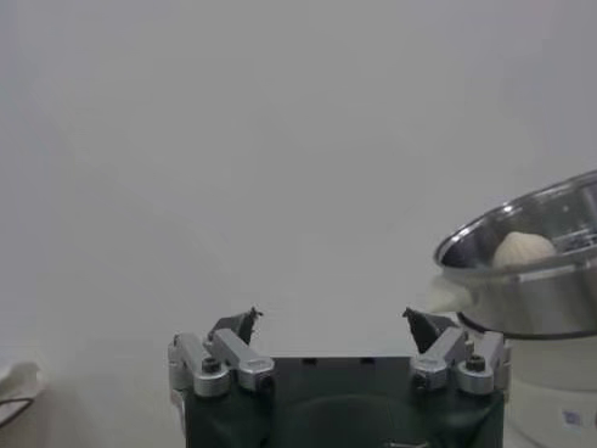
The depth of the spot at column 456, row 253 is 51.2cm.
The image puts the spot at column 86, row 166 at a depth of 67.2cm.
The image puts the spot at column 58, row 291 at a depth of 68.2cm.
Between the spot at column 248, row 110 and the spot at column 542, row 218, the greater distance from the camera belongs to the spot at column 248, row 110.
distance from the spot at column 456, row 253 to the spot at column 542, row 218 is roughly 13.6cm
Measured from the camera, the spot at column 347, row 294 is 72.4cm away.
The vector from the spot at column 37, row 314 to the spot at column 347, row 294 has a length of 53.2cm.
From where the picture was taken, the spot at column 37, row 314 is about 68.2cm away.
